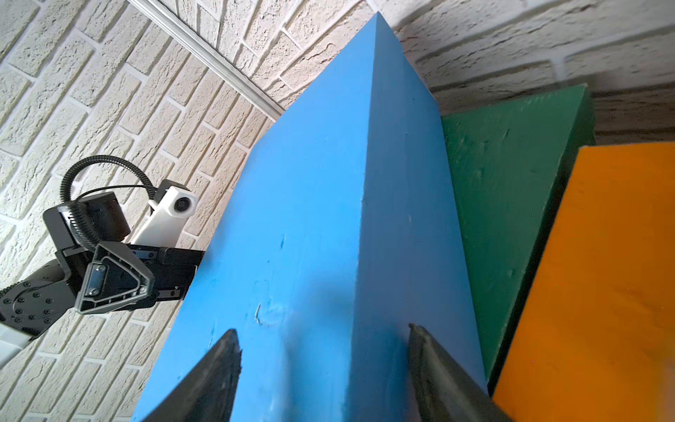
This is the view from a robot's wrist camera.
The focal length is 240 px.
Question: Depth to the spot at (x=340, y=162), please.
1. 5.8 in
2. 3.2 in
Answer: 1.

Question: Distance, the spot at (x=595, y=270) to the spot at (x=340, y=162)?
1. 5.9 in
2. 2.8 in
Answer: 1.

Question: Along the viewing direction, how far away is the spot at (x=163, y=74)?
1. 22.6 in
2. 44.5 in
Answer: 1.

